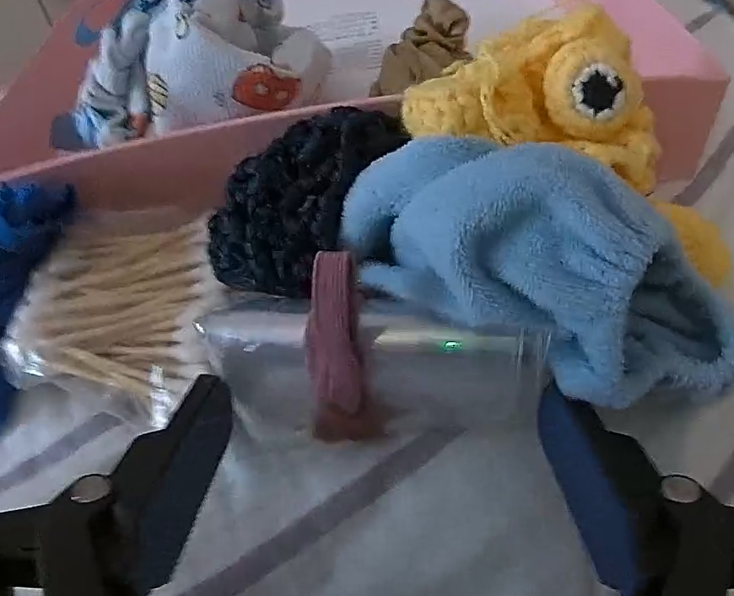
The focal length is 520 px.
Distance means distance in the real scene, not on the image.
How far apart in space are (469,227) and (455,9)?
0.449 ft

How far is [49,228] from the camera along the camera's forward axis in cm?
13.8

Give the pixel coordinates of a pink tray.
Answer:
[237, 155]

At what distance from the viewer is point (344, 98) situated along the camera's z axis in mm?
210

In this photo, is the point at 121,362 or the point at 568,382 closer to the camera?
the point at 568,382

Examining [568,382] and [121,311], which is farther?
[121,311]

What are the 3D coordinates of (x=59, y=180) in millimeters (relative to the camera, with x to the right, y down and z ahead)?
(-100, -36, 144)

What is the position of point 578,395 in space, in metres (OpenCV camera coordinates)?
(0.041, 0.020, 0.095)

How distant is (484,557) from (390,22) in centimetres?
25.2

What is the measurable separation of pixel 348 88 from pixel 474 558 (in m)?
0.188

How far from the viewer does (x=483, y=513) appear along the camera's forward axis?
0.115 m

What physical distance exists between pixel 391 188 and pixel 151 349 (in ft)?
0.245

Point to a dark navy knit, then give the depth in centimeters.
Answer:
(288, 206), 11.8 centimeters

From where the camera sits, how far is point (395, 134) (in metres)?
0.126

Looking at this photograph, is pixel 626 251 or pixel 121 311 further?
pixel 121 311

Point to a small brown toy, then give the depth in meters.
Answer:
(427, 45), 0.181 meters

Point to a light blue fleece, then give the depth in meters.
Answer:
(524,256), 0.087 meters

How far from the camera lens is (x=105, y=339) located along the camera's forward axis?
12.9 cm

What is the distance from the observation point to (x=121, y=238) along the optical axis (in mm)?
147

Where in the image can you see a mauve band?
(338, 332)

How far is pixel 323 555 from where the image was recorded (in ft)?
0.373

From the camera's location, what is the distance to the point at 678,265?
0.093 m

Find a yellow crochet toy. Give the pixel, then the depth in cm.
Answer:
(558,96), 10.3 cm
